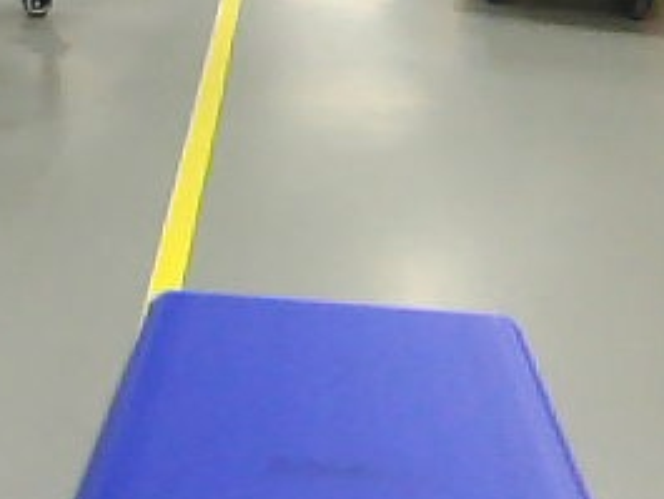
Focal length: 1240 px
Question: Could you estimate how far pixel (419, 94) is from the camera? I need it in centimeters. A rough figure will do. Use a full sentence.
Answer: Pixel (419, 94) appears at a camera distance of 296 cm.

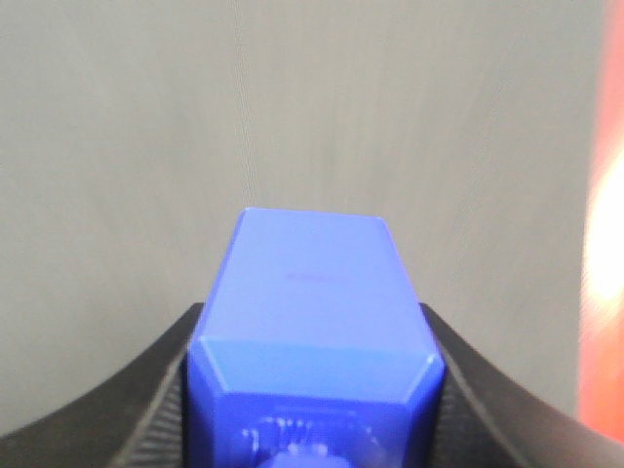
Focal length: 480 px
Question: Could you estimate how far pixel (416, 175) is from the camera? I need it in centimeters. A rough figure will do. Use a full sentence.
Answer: Pixel (416, 175) appears at a camera distance of 35 cm.

